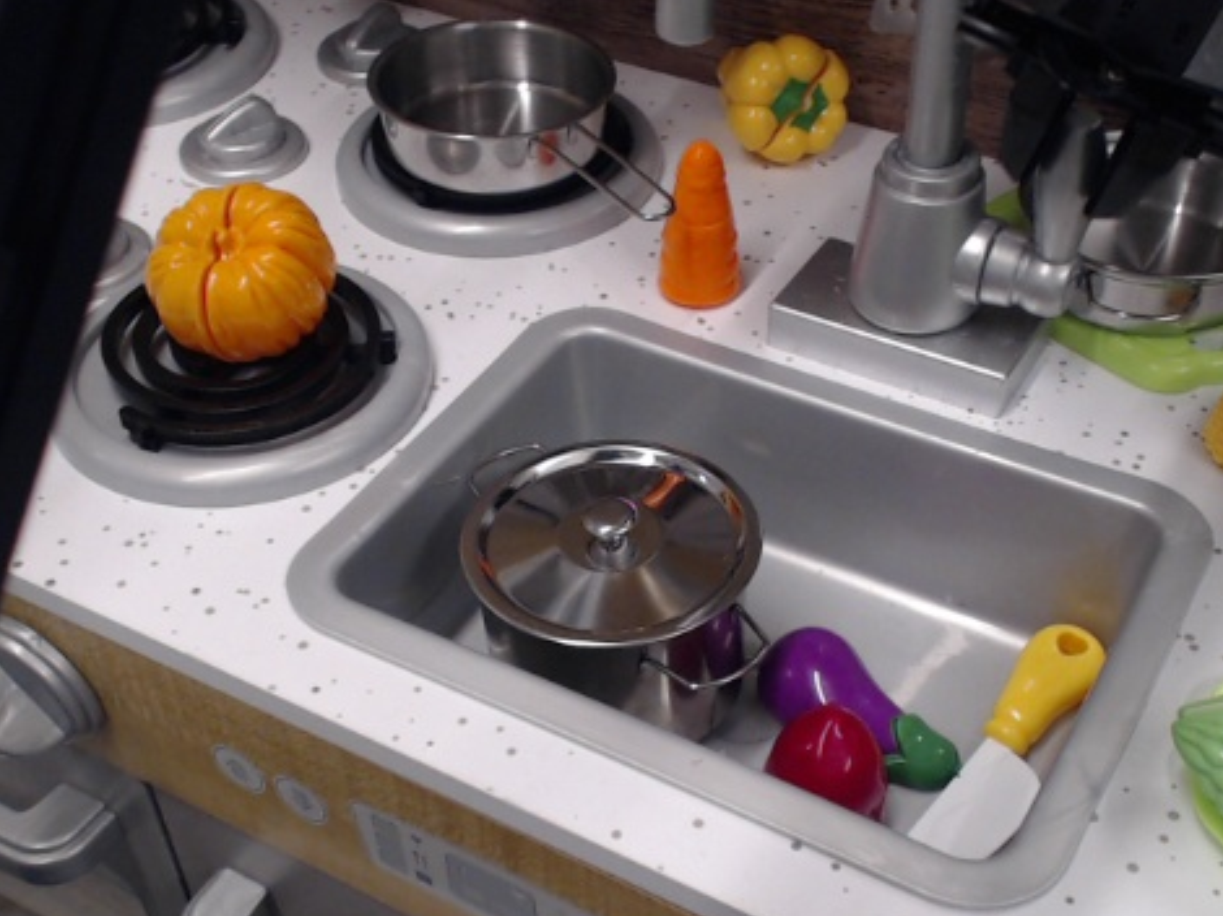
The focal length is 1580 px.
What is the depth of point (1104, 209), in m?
0.504
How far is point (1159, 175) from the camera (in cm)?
47.8
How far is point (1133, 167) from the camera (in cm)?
48.0
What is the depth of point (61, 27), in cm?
15.3
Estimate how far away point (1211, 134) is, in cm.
46.7
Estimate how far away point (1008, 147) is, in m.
0.500
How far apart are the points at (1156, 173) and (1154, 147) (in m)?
0.011
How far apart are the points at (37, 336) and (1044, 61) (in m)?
0.372
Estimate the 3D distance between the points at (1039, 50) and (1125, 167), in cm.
4.5
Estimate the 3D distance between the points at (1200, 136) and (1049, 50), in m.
0.052
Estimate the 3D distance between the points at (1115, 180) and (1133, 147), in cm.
1.7
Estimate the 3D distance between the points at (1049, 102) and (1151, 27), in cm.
4.3
